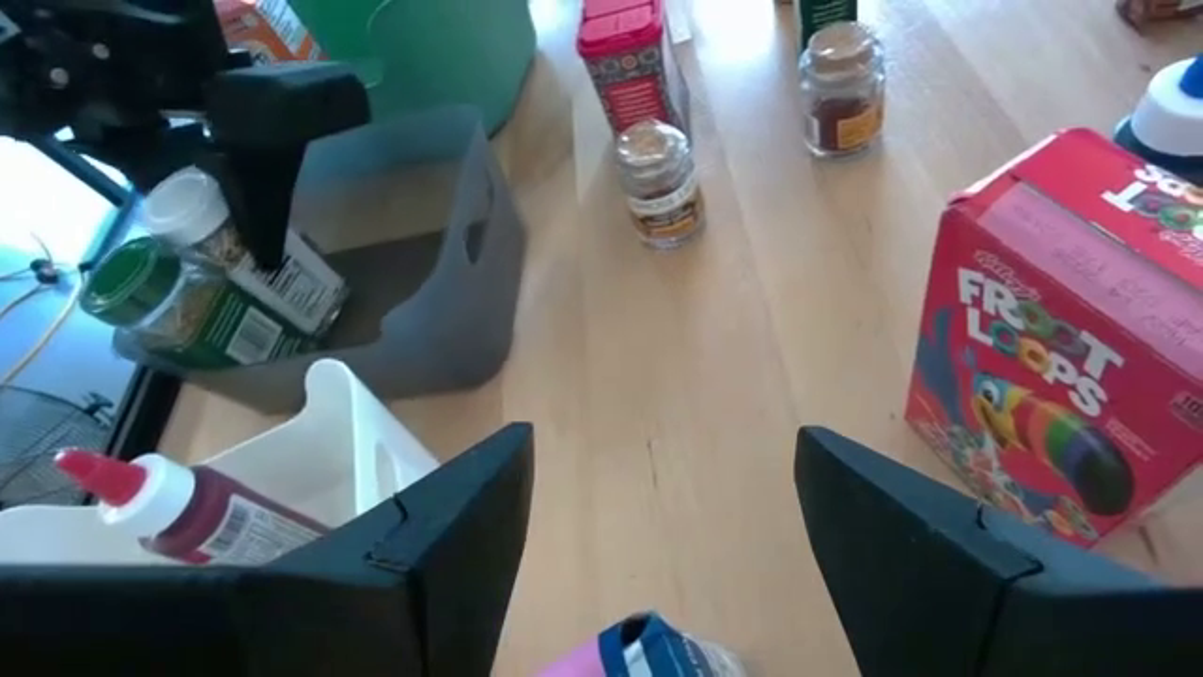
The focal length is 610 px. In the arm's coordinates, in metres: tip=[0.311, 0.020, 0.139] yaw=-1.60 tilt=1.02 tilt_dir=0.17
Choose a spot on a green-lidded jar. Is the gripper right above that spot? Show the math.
Green-lidded jar: pixel (153, 294)
Going straight down, the gripper lands at: (758, 626)
Error right in the image ≈ -0.250 m
Error up in the image ≈ 0.138 m
Image right, in the arm's axes = (cos(yaw), sin(yaw)) = (cos(-1.60), sin(-1.60)) = (-0.029, -1.000)
Image up, in the arm's axes = (-sin(yaw), cos(yaw)) = (1.000, -0.029)
Move = error right · image right + error up · image up = -0.250 · (-0.029, -1.000) + 0.138 · (1.000, -0.029) = (0.145, 0.246) m
Target = tip + move = (0.311, 0.020) + (0.145, 0.246) = (0.456, 0.266) m
Distance to move = √(0.145² + 0.246²) = 0.286 m
Lined up (within 0.02 m)? 0.286 ≥ 0.02, so no
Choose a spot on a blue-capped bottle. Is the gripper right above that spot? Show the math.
Blue-capped bottle: pixel (1158, 132)
Going straight down, the gripper lands at: (758, 626)
Error right in the image ≈ 0.145 m
Error up in the image ≈ 0.110 m
Image right, in the arm's axes = (cos(yaw), sin(yaw)) = (cos(-1.60), sin(-1.60)) = (-0.029, -1.000)
Image up, in the arm's axes = (-sin(yaw), cos(yaw)) = (1.000, -0.029)
Move = error right · image right + error up · image up = 0.145 · (-0.029, -1.000) + 0.110 · (1.000, -0.029) = (0.106, -0.148) m
Target = tip + move = (0.311, 0.020) + (0.106, -0.148) = (0.417, -0.128) m
Distance to move = √(0.106² + (-0.148)²) = 0.182 m
Lined up (within 0.02 m)? 0.182 ≥ 0.02, so no
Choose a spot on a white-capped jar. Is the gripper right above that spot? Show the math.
White-capped jar: pixel (303, 290)
Going straight down, the gripper lands at: (758, 626)
Error right in the image ≈ -0.227 m
Error up in the image ≈ 0.183 m
Image right, in the arm's axes = (cos(yaw), sin(yaw)) = (cos(-1.60), sin(-1.60)) = (-0.029, -1.000)
Image up, in the arm's axes = (-sin(yaw), cos(yaw)) = (1.000, -0.029)
Move = error right · image right + error up · image up = -0.227 · (-0.029, -1.000) + 0.183 · (1.000, -0.029) = (0.190, 0.222) m
Target = tip + move = (0.311, 0.020) + (0.190, 0.222) = (0.501, 0.242) m
Distance to move = √(0.190² + 0.222²) = 0.292 m
Lined up (within 0.02 m)? 0.292 ≥ 0.02, so no
